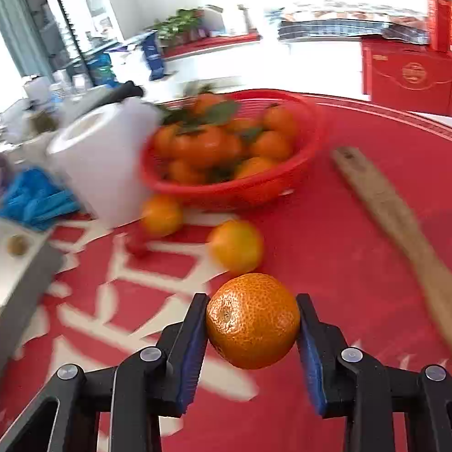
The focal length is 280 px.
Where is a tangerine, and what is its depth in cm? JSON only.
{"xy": [252, 321], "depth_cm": 9.1}
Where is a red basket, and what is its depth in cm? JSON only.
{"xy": [235, 186], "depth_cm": 18.3}
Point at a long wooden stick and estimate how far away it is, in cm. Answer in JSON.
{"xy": [423, 255], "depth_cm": 16.6}
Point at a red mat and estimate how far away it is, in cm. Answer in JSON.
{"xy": [301, 449], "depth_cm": 11.4}
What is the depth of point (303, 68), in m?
1.320
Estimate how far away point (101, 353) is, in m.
0.173
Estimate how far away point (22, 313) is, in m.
0.193
